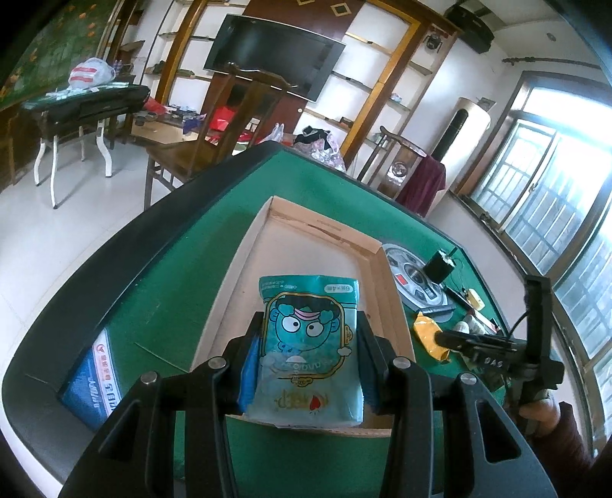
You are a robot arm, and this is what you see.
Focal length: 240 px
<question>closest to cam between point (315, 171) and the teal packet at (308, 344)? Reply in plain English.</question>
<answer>It looks like the teal packet at (308, 344) is nearer.</answer>
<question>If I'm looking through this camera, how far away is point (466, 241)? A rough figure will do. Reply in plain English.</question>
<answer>It's about 152 cm away.</answer>
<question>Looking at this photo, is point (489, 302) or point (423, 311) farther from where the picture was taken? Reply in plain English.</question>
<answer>Point (489, 302) is the more distant one.</answer>
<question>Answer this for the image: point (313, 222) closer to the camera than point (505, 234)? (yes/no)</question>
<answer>yes</answer>
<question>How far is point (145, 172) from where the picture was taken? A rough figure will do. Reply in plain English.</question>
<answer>Around 144 cm.</answer>
